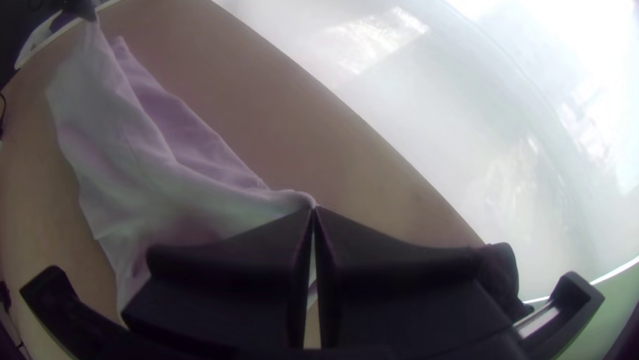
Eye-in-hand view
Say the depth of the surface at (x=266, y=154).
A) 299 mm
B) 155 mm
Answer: A
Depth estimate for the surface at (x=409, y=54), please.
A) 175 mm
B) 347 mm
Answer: B
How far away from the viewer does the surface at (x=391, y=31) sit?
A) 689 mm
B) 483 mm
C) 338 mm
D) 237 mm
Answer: C
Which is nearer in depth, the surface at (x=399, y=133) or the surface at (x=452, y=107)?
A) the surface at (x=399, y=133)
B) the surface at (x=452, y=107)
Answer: B
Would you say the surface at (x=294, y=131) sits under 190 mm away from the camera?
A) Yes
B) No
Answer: B
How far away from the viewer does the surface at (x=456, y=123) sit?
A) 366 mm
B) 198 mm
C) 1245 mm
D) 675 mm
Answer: A
